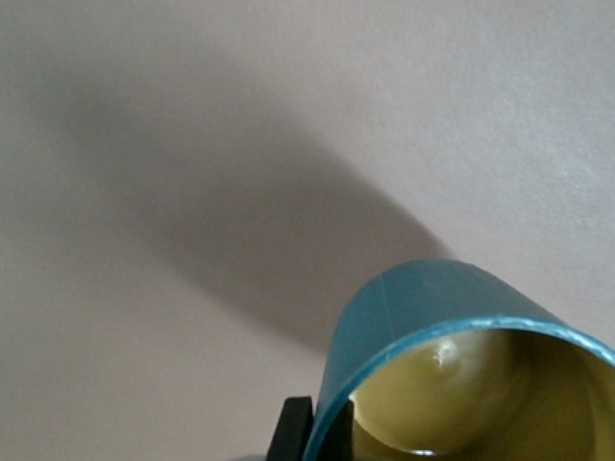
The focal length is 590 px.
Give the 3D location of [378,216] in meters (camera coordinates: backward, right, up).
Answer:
(-0.255, 0.031, 0.006)

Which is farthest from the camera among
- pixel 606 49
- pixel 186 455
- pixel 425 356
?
pixel 186 455

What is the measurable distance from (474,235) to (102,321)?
0.562ft

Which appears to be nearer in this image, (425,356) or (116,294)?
(425,356)

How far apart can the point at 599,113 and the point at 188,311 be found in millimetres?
199

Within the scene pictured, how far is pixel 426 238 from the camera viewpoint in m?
0.255

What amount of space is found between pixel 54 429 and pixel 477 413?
20.2cm

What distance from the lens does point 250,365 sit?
0.904ft

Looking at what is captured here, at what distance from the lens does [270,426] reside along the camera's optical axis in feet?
0.926

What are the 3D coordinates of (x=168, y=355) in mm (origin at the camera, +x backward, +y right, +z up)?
(-277, -63, -57)

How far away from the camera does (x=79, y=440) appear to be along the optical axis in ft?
0.954

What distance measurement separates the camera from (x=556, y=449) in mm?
166

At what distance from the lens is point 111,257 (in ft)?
0.879

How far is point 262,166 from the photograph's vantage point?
25.3 cm

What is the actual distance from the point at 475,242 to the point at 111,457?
0.200 metres

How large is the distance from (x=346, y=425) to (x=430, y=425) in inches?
2.77

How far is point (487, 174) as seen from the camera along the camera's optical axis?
9.72 inches

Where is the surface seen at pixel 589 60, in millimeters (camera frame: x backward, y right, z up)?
(-233, 117, 71)

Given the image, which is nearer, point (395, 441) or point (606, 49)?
point (395, 441)

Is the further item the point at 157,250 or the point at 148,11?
the point at 157,250

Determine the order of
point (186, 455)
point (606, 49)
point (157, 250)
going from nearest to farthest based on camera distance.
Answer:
point (606, 49) < point (157, 250) < point (186, 455)

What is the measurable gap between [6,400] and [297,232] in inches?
6.32

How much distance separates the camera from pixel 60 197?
26.3cm
